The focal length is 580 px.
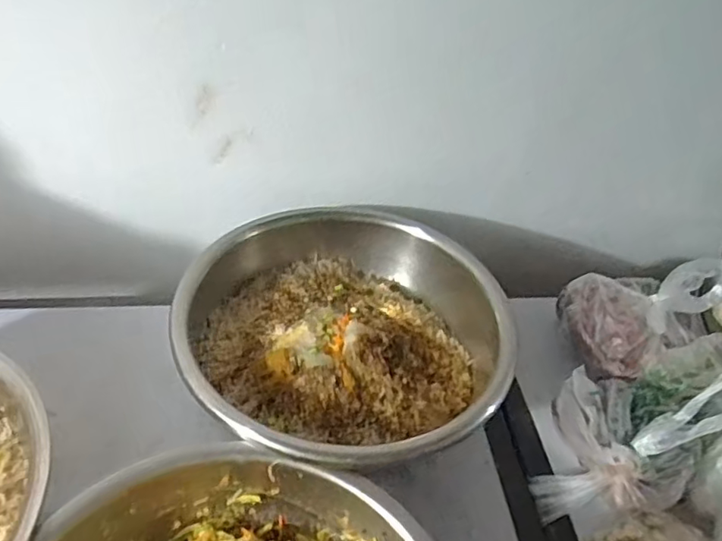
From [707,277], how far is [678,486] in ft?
0.792

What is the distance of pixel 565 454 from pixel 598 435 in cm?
4.8

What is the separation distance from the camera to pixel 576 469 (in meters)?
0.690

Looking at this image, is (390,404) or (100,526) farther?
(390,404)

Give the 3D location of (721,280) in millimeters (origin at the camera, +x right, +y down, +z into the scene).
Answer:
(405, 11, 657)

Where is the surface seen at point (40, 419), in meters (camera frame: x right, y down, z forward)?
(-0.303, 0.141, 0.548)

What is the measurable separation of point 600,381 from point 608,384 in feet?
0.081

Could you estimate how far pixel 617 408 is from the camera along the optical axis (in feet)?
2.298

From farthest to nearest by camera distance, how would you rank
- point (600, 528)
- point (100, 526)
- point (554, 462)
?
point (554, 462) > point (600, 528) > point (100, 526)

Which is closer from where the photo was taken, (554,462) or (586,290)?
(554,462)

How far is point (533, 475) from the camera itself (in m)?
0.698

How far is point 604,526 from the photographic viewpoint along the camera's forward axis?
2.085 feet

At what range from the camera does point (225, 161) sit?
0.793 m

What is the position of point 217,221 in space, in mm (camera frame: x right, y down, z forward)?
(-207, -71, 838)

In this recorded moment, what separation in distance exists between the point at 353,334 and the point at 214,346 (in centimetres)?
16.7

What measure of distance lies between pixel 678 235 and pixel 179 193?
38.90 inches

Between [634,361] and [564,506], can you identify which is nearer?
[564,506]

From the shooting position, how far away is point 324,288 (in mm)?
790

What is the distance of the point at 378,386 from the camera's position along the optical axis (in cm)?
65.1

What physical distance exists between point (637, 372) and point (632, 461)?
0.158m

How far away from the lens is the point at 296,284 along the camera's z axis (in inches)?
31.21

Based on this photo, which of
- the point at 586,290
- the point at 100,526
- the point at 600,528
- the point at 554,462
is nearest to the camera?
the point at 100,526

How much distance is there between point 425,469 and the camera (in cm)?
66.6
